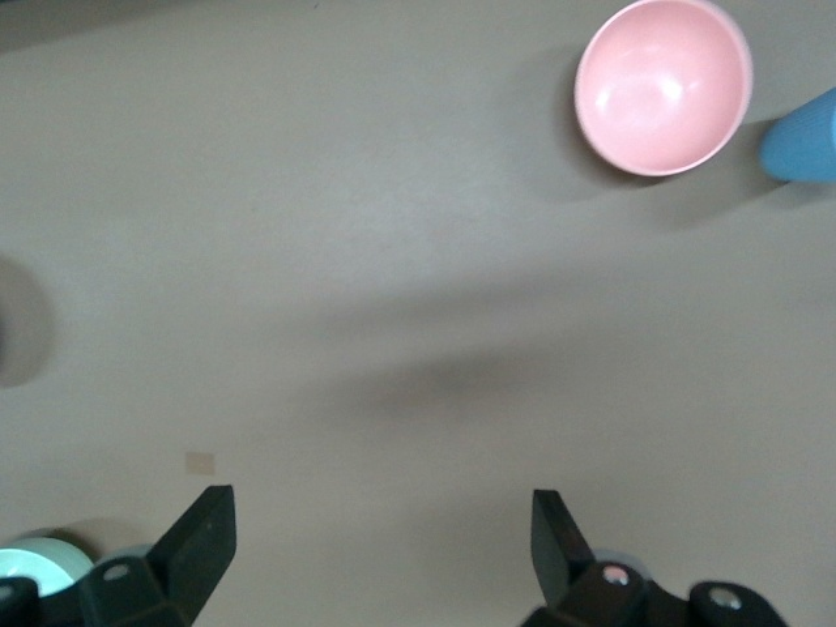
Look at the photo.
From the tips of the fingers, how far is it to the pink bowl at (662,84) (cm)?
About 43.2 cm straight-line.
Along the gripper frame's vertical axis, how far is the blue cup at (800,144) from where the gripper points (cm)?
Move 16.6 cm up.
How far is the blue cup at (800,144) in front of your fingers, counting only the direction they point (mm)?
246 mm or so.
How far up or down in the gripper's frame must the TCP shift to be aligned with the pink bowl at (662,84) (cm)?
You'd move 22.6 cm up.
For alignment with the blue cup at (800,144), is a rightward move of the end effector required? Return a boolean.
true
